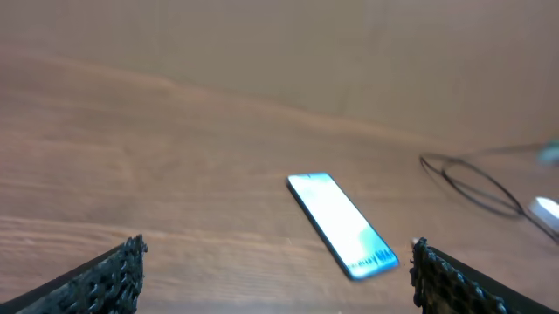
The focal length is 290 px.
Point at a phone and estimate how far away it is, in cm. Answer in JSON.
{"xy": [365, 257], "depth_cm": 31.5}
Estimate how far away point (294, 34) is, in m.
0.555
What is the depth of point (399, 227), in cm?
39.0
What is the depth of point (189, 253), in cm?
26.5
